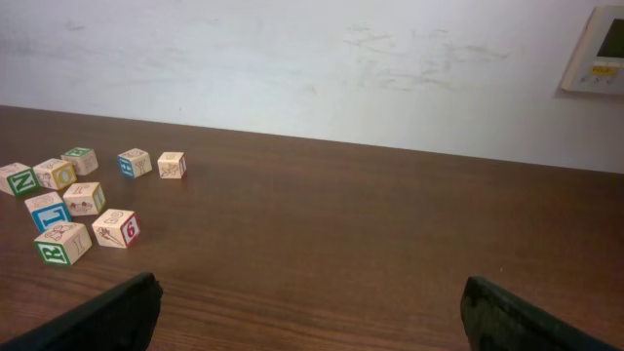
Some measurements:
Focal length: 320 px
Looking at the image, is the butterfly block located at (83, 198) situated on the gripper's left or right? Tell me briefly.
Easy: left.
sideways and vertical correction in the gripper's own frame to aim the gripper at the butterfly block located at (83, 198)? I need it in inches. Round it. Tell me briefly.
You'd move 11 inches left and 4 inches down.
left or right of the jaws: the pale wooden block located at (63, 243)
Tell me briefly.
The answer is left.
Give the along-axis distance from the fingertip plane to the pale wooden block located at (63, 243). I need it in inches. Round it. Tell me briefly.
Close to 7 inches.
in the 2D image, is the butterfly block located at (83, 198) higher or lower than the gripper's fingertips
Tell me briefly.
In the 2D image, the butterfly block located at (83, 198) appears higher than the gripper's fingertips.
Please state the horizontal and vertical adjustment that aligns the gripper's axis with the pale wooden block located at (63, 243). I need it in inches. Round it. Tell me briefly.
Shift 9 inches left and 4 inches down.
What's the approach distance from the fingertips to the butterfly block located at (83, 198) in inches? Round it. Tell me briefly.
Approximately 10 inches.
